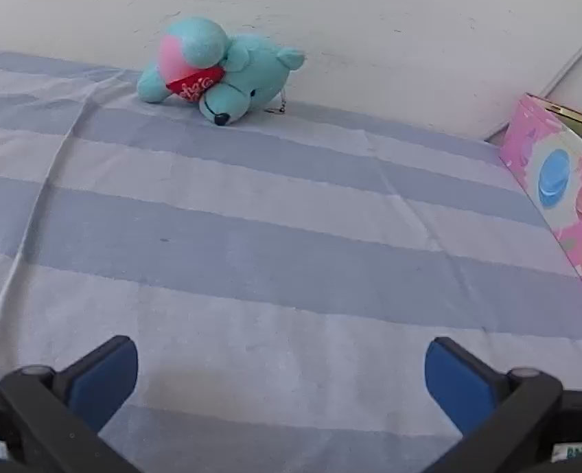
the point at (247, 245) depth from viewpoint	240 mm
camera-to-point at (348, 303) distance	222 mm
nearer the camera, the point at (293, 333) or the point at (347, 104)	the point at (293, 333)
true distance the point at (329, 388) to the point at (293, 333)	29 mm
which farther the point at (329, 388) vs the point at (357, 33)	the point at (357, 33)
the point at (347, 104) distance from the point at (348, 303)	307 mm
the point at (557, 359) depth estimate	219 mm
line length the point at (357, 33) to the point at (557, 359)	342 mm
